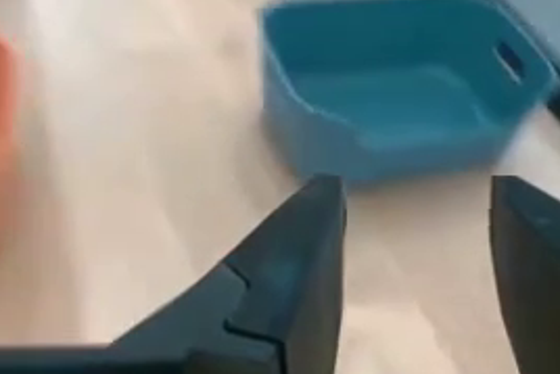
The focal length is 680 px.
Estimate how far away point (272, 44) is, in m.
0.383
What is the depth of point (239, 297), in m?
0.066
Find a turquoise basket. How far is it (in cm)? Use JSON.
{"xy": [410, 80], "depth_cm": 43.3}
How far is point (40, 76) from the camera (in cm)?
37.7
